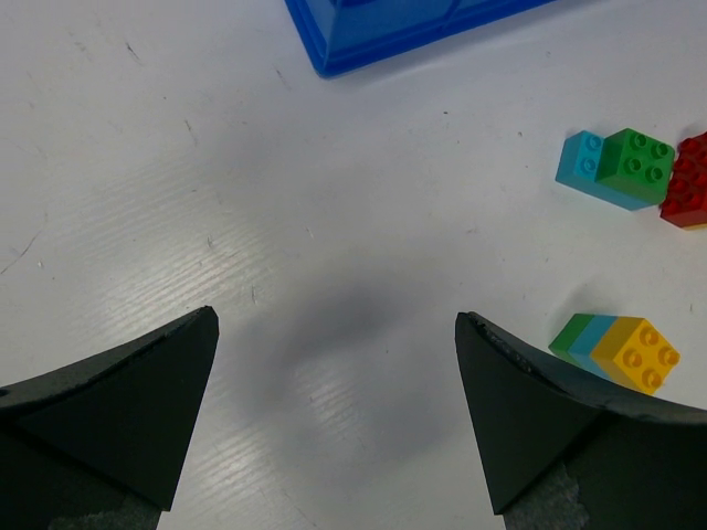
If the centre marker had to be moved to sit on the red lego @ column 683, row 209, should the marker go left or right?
Right
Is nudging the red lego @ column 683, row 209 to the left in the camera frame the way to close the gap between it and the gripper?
Yes
